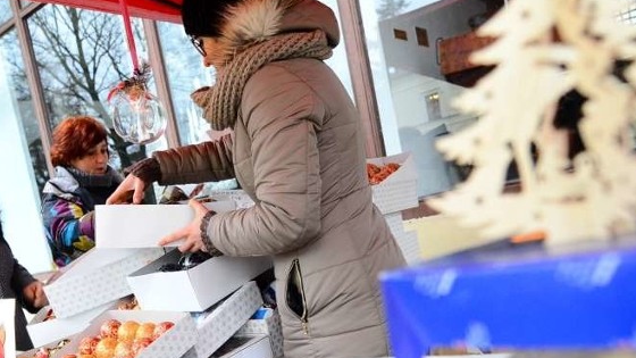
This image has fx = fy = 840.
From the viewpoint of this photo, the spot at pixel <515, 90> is 84 cm away.
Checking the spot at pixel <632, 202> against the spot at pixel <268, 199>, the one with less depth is the spot at pixel <632, 202>.
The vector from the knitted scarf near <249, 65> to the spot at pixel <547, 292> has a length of 101 cm.
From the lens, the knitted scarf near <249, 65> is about 165 cm away.
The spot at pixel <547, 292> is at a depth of 78 cm.
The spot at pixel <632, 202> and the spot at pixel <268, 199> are 89 cm apart.
